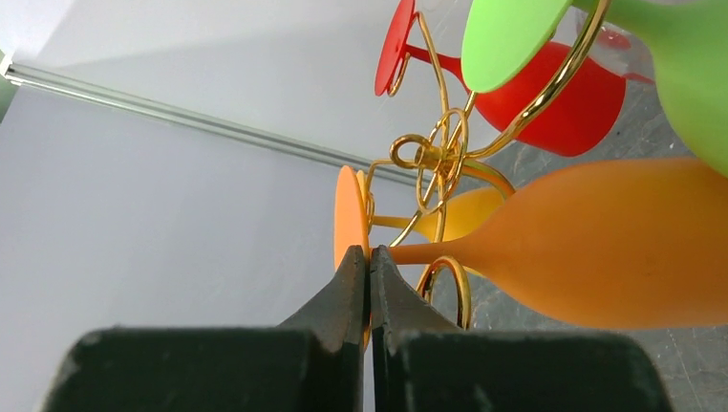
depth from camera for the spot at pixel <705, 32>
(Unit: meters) Roughly 0.147 m from the viewpoint.
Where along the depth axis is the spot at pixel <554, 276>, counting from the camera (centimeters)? 16.3 cm.
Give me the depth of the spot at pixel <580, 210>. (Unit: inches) It's about 6.4 in away.
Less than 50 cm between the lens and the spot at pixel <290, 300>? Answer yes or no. no
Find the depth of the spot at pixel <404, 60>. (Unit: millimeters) 278 mm, roughly.
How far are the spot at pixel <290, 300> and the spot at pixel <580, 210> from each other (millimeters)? 801 mm
